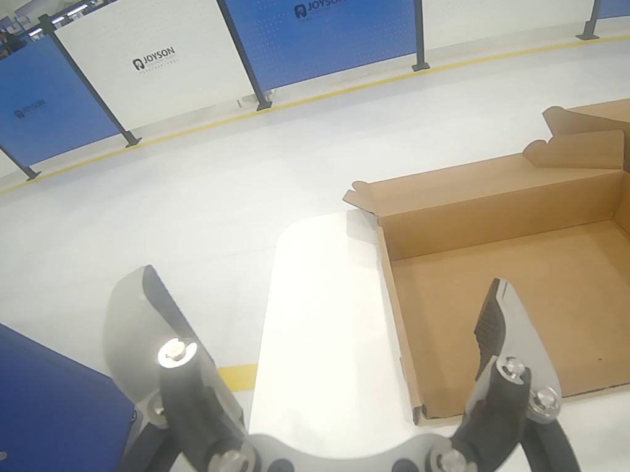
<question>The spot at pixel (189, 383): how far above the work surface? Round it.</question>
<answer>It's 25 centimetres up.</answer>
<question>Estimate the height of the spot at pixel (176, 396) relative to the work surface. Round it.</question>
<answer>Its height is 25 centimetres.</answer>
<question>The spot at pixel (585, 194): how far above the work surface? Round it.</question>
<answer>Its height is 4 centimetres.</answer>
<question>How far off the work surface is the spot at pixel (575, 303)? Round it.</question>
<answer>It's 0 centimetres up.</answer>
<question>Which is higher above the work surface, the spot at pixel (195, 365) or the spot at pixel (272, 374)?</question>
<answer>The spot at pixel (195, 365) is higher.</answer>
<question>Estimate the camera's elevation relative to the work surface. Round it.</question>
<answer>The camera is at 31 centimetres.</answer>
